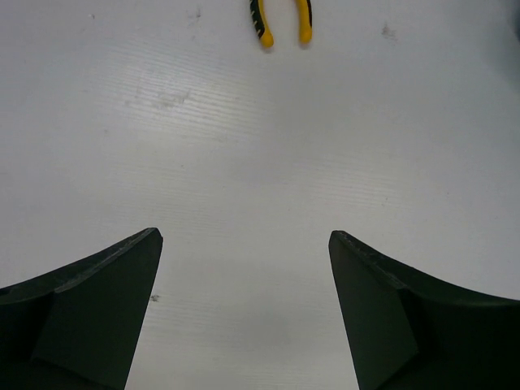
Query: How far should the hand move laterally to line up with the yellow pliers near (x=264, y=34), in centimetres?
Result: 1.1 cm to the right or so.
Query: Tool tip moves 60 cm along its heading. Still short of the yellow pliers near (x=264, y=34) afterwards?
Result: nope
